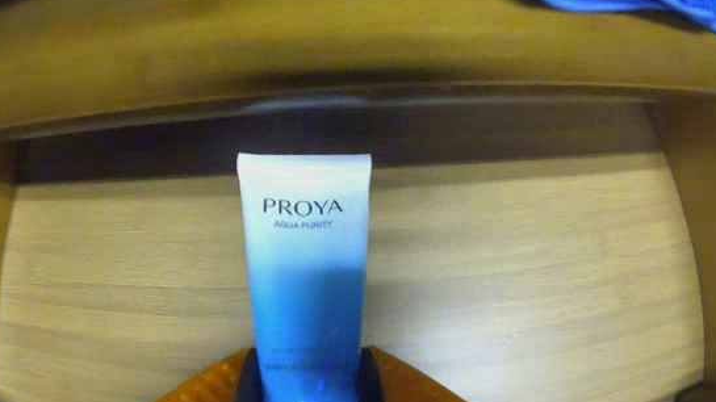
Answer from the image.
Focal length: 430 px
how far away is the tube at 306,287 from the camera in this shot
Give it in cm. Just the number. 10.9
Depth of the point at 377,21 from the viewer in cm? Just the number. 14.9
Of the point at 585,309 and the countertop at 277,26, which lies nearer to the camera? countertop at 277,26
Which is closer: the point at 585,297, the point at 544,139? point at 585,297
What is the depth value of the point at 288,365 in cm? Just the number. 11.5
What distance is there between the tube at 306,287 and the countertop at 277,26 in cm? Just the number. 11.0
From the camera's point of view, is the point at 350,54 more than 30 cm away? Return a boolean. False
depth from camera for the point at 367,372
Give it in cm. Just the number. 12.5
